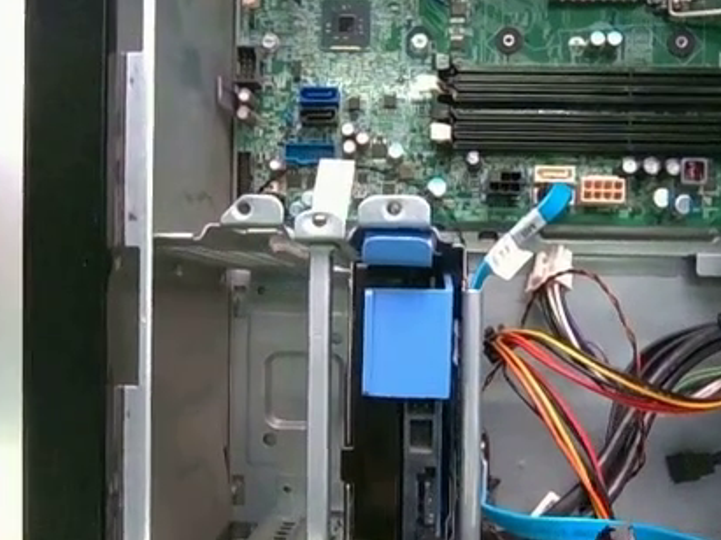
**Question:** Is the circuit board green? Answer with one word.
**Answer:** Yes

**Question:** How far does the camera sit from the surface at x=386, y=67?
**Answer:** 31.3 centimeters

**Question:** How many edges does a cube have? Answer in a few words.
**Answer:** Twelve edges

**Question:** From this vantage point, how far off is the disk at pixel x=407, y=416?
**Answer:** 17.0 centimeters

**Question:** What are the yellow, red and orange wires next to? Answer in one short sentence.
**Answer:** They are next to a bundle of black cables.

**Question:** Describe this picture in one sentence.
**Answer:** It shows the inside of an open desktop computer, with a green circuit board at the top and a metal case with cables and a blue plastic part below.

